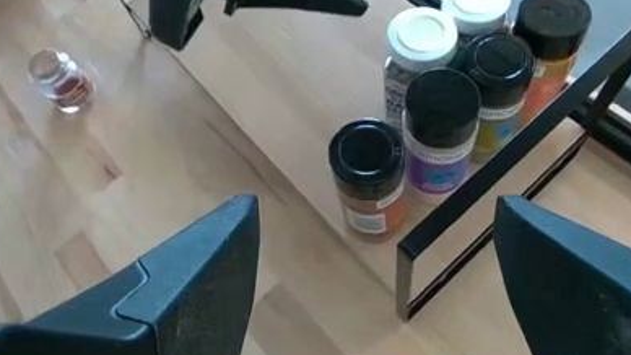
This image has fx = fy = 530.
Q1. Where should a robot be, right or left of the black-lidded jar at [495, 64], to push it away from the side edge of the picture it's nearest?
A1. right

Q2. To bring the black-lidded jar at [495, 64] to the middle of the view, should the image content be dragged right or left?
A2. left

